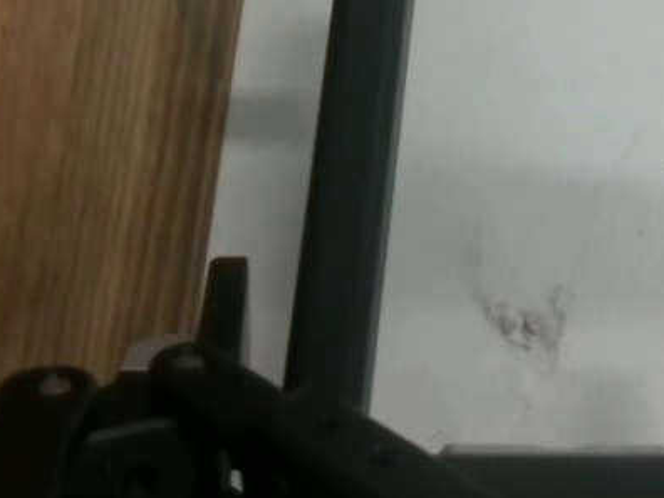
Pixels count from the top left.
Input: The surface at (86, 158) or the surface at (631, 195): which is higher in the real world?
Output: The surface at (86, 158).
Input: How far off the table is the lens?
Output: 10.0 inches.
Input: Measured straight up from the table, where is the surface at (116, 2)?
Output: 3.1 inches.
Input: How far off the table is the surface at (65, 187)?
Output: 3.4 inches.
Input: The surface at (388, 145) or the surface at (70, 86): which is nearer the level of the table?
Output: The surface at (388, 145).
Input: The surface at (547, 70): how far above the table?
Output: 0.0 inches.
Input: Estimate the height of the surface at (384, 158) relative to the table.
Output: 2.7 inches.
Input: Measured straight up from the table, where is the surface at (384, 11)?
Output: 2.8 inches.
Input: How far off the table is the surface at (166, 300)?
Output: 1.0 inches.
